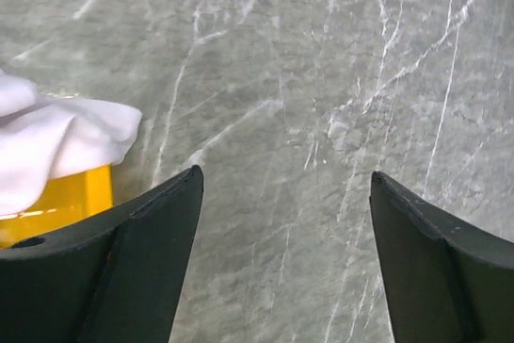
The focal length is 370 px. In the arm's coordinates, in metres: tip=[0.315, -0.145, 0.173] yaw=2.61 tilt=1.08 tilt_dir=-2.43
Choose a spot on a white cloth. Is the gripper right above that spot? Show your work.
White cloth: pixel (53, 137)
Going straight down, the gripper lands at: (186, 173)
Error right in the picture ~ -0.085 m
Error up in the picture ~ 0.018 m
Picture right, in the arm's axes = (cos(yaw), sin(yaw)) = (cos(2.61), sin(2.61)) = (-0.862, 0.507)
Picture up, in the arm's axes = (-sin(yaw), cos(yaw)) = (-0.507, -0.862)
Move = error right * picture right + error up * picture up = -0.085 * (-0.862, 0.507) + 0.018 * (-0.507, -0.862) = (0.064, -0.059) m
New position = tip + move = (0.315, -0.145) + (0.064, -0.059) = (0.379, -0.204) m
Length of the move = sqrt(0.064**2 + (-0.059)**2) = 0.087 m
Lined up (within 0.02 m)? 0.087 >= 0.02, so no
